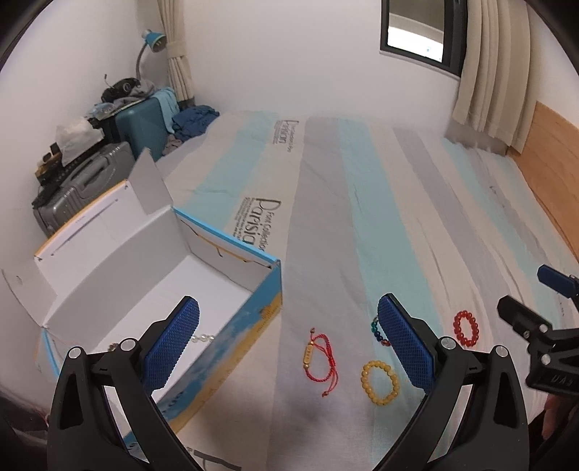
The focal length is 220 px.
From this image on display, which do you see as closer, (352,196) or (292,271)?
(292,271)

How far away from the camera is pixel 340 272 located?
41.3cm

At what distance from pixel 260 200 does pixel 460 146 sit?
118.9cm

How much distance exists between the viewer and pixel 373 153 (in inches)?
31.37

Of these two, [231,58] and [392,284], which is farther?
[231,58]

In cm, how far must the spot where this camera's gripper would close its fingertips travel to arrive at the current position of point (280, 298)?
21.0

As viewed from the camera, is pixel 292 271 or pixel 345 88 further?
pixel 345 88

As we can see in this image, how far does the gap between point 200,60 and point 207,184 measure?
0.81 m

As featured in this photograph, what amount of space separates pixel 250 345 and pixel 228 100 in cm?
116.3

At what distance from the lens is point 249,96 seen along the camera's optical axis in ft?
3.20

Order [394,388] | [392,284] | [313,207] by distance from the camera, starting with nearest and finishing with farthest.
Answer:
[394,388]
[392,284]
[313,207]

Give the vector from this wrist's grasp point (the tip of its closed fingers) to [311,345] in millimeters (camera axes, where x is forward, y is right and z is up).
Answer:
(177, 36, -126)

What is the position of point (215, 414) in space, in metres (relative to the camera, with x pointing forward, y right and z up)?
(0.224, -0.100, -0.243)

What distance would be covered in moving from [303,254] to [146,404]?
1.351 feet

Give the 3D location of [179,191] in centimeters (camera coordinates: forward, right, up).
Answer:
(61.2, -33.1, 14.2)

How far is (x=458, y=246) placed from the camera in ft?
1.52

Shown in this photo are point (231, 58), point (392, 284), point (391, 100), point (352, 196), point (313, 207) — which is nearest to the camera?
point (392, 284)

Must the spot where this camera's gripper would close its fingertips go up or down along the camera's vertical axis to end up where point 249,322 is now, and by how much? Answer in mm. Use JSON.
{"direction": "down", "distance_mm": 69}

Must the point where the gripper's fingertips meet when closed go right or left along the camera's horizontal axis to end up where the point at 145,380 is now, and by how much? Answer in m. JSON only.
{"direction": "left", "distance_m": 0.050}

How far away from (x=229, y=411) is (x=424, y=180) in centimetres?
86.5

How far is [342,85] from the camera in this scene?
2.950 ft

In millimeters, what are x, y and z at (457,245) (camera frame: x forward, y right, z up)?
(467, 453, -19)

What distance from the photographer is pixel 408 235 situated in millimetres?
495

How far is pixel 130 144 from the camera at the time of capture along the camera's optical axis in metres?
0.69

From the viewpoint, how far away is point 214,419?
0.717 feet

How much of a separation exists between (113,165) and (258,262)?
740 millimetres

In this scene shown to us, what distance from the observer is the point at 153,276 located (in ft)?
1.20
